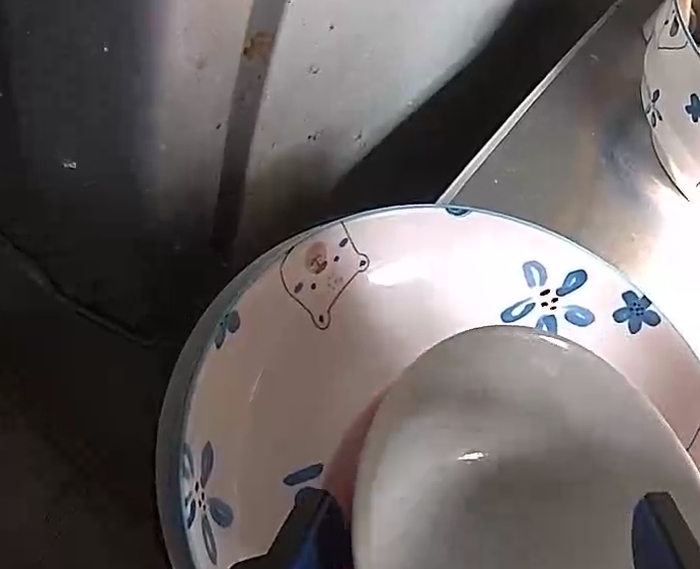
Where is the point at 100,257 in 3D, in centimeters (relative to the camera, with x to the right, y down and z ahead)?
(-8.7, -1.1, 20.4)

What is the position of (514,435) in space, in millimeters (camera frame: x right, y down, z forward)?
(38, 36, 140)

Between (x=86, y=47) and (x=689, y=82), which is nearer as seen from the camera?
(x=86, y=47)

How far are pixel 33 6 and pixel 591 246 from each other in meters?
0.272

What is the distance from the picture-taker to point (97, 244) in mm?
198

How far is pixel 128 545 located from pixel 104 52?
0.780 metres

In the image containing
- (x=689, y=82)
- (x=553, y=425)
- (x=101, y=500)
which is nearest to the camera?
(x=553, y=425)

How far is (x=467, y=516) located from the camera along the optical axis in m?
0.130

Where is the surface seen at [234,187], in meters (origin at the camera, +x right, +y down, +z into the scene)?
(-0.042, -0.034, 0.219)

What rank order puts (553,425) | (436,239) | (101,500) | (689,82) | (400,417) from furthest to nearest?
(101,500)
(689,82)
(436,239)
(553,425)
(400,417)

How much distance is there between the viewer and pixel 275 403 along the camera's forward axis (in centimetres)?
18.3

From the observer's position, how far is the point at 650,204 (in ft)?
1.098

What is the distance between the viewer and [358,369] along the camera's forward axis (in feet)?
0.682

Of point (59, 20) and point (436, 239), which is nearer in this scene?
point (59, 20)

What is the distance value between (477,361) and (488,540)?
4.1cm

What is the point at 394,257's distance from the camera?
0.215 meters

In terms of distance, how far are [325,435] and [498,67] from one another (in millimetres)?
397

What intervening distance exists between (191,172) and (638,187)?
26.7cm

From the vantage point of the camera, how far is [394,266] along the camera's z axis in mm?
216

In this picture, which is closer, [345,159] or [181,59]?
[181,59]

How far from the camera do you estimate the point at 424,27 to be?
0.897 feet

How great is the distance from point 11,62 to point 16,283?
0.154 m

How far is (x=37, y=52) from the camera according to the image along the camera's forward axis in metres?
0.139
